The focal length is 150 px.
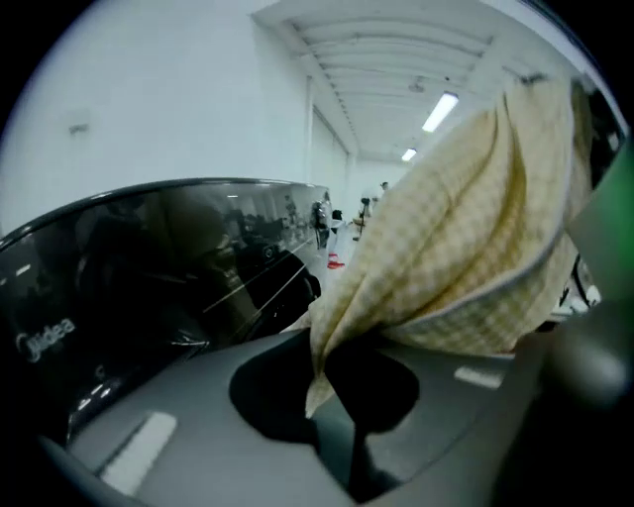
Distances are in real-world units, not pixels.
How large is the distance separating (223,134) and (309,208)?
3.034 feet

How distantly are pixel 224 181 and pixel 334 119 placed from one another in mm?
3420

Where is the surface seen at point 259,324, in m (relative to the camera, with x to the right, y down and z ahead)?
(-0.066, 0.077, 0.152)

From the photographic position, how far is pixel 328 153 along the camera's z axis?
2.720 m

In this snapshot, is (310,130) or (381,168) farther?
(381,168)

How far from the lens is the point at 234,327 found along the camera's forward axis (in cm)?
12.6

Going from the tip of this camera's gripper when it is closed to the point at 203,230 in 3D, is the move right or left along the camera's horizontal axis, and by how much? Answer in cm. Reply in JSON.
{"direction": "left", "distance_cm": 9.6}

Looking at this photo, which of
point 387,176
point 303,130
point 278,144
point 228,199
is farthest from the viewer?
point 387,176

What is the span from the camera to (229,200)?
0.109 m

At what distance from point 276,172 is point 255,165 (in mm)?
289

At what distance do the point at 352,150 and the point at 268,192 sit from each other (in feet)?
17.476

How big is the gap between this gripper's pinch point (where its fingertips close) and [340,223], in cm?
164.0

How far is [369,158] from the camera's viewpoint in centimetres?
451.1

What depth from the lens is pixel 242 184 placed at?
0.116m

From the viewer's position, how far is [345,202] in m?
4.893

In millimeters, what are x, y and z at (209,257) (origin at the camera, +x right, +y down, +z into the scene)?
(-87, 2, 104)

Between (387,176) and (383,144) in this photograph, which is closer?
(383,144)

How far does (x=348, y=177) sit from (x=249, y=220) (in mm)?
5286

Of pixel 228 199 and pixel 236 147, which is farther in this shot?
pixel 236 147

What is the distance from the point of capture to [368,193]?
11.775ft

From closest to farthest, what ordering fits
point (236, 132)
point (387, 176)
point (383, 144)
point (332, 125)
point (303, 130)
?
point (236, 132) < point (303, 130) < point (332, 125) < point (383, 144) < point (387, 176)

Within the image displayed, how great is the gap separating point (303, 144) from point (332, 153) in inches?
69.28

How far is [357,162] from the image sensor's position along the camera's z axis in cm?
464.3

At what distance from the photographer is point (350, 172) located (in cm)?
455.7

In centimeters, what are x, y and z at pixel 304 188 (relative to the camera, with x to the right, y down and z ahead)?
(-2.0, -10.1, 21.3)

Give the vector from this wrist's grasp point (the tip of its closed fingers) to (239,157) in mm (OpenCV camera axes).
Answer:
(-524, -693, 698)
